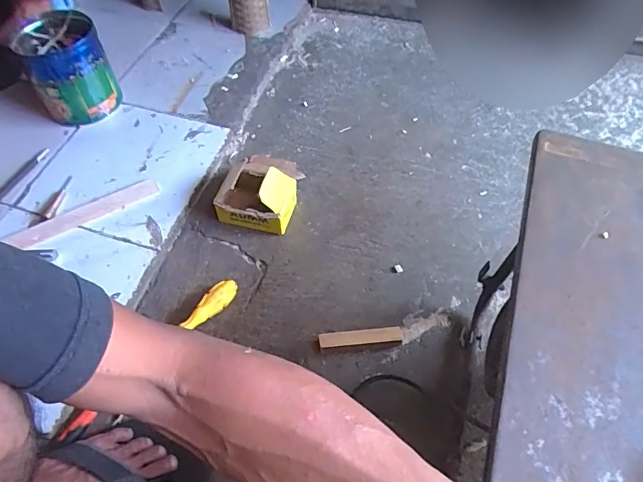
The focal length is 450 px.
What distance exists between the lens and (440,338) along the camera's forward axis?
2.125 feet

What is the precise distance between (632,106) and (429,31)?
1.445ft

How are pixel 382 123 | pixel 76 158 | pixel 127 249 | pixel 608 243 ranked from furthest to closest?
1. pixel 382 123
2. pixel 76 158
3. pixel 127 249
4. pixel 608 243

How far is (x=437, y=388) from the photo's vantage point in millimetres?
598

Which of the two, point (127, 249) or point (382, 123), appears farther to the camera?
point (382, 123)

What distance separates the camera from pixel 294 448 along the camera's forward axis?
0.264 m

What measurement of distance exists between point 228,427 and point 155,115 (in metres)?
0.729

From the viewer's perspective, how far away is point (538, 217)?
0.462 metres

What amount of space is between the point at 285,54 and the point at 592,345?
851mm

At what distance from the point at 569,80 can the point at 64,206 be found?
98.7 centimetres

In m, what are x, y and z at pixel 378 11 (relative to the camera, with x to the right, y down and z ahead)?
(0.138, -0.559, 1.120)

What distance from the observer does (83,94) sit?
31.30 inches

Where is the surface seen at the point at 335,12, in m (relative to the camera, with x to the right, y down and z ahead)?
(0.032, -0.558, 1.113)

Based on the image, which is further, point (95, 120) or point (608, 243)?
point (95, 120)

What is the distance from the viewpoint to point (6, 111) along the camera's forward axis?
84.2 centimetres

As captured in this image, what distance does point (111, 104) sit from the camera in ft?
2.758

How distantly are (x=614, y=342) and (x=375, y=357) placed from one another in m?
0.292

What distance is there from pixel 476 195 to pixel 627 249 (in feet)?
1.153

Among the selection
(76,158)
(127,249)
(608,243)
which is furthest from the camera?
(76,158)

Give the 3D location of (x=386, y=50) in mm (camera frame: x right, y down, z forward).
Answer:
(144, -429, 1034)

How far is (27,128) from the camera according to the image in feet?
2.719

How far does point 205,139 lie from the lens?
83.4 cm

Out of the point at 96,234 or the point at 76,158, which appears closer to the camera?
the point at 96,234
